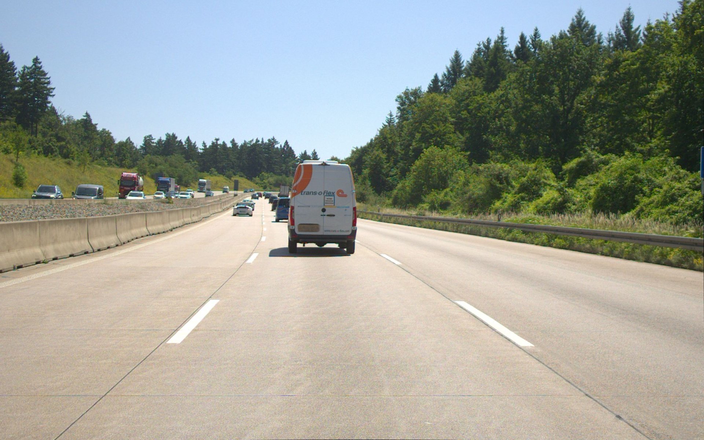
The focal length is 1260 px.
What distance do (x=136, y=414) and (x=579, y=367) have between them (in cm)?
458

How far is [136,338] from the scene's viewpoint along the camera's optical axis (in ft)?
46.1

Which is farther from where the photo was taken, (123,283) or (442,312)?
(123,283)

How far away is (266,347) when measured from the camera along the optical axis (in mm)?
13191

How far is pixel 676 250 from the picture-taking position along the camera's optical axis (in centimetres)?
3307

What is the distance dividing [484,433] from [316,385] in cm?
248

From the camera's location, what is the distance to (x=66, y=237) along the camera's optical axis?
3243cm

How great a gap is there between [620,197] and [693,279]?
31.4 metres

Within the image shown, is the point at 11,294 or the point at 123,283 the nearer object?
the point at 11,294

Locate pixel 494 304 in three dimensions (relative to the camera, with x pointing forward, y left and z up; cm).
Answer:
(1916, -220, -135)

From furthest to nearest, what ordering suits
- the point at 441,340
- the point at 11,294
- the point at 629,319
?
the point at 11,294 → the point at 629,319 → the point at 441,340

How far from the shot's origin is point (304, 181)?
3449cm

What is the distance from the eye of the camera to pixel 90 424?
862 centimetres

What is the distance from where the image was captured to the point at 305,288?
22.3 metres

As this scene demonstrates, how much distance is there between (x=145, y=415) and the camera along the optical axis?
9.01 metres

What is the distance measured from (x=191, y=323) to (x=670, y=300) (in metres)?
8.30

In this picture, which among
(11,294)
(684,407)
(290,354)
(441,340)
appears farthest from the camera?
(11,294)

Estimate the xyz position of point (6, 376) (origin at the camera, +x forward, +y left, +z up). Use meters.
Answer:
(10.84, 2.96, -1.38)

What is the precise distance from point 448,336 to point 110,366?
14.3ft

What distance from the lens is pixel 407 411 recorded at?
923 centimetres

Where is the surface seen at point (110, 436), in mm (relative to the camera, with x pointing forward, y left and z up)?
(8112, 1545, -1416)

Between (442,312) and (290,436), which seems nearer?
(290,436)

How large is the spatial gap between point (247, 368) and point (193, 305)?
690 centimetres
